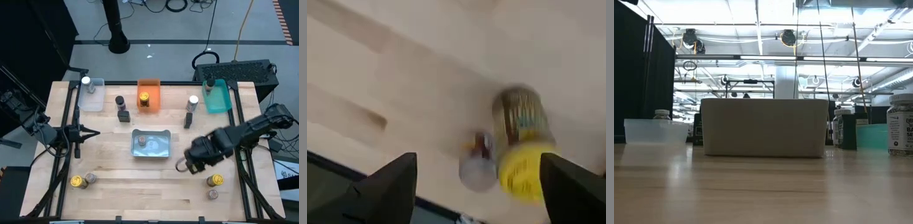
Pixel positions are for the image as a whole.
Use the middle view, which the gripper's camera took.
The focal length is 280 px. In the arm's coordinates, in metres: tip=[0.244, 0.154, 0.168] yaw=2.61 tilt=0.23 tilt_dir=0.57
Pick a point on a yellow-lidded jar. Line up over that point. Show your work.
Yellow-lidded jar: at (522, 143)
Spot straight below the gripper: (483, 33)
Error right in the picture ≈ 0.032 m
Error up in the picture ≈ -0.051 m
Picture right, in the arm's axes = (cos(yaw), sin(yaw)) = (cos(2.61), sin(2.61)) = (-0.862, 0.507)
Picture up, in the arm's axes = (-sin(yaw), cos(yaw)) = (-0.507, -0.862)
Move = error right × picture right + error up × picture up = 0.032 × (-0.862, 0.507) + (-0.051) × (-0.507, -0.862) = (-0.002, 0.060) m
Goal = tip + move = (0.244, 0.154) + (-0.002, 0.060) = (0.242, 0.214) m
Length of the move = √((-0.002)² + 0.060²) = 0.060 m
Lined up already (within 0.02 m)? 0.060 ≥ 0.02, so no
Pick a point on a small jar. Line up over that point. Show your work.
Small jar: at (477, 161)
Spot straight below the gripper: (483, 33)
Error right in the picture ≈ 0.002 m
Error up in the picture ≈ -0.112 m
Picture right, in the arm's axes = (cos(yaw), sin(yaw)) = (cos(2.61), sin(2.61)) = (-0.862, 0.507)
Picture up, in the arm's axes = (-sin(yaw), cos(yaw)) = (-0.507, -0.862)
Move = error right × picture right + error up × picture up = 0.002 × (-0.862, 0.507) + (-0.112) × (-0.507, -0.862) = (0.055, 0.098) m
Goal = tip + move = (0.244, 0.154) + (0.055, 0.098) = (0.299, 0.252) m
Length of the move = √(0.055² + 0.098²) = 0.112 m
Lined up already (within 0.02 m)? 0.112 ≥ 0.02, so no
